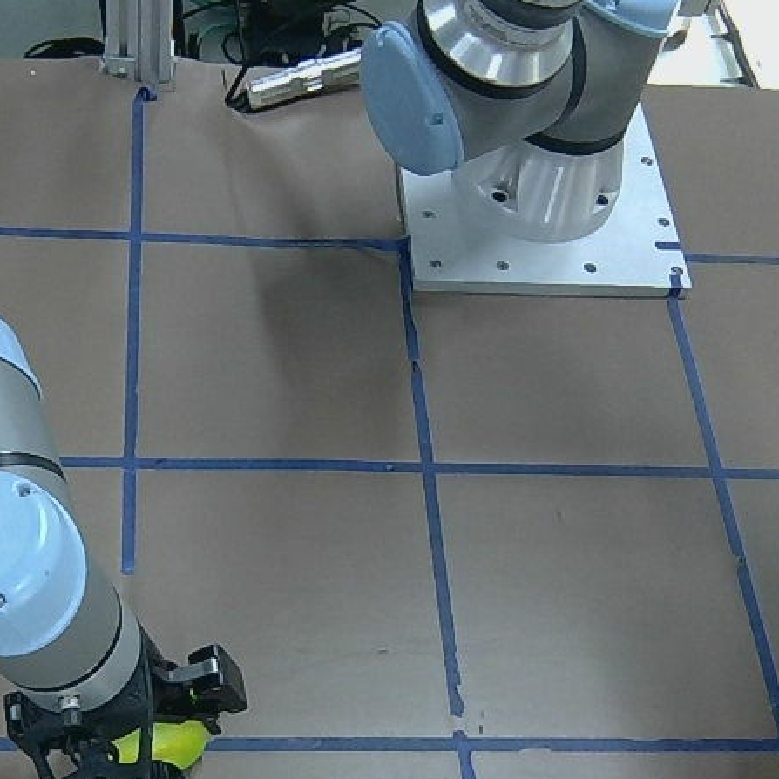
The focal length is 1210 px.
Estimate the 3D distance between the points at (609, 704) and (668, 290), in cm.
41.8
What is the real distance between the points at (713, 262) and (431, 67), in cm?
38.6
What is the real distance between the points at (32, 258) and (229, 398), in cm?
22.8
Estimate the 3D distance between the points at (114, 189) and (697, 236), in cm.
54.2
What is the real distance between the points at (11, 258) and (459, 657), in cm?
52.4
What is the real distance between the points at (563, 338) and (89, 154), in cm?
47.2
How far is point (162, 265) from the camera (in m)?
1.08
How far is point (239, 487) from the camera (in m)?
0.97
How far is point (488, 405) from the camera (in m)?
1.02
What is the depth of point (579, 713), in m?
0.88
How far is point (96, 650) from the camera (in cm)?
61.9
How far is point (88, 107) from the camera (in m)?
1.16
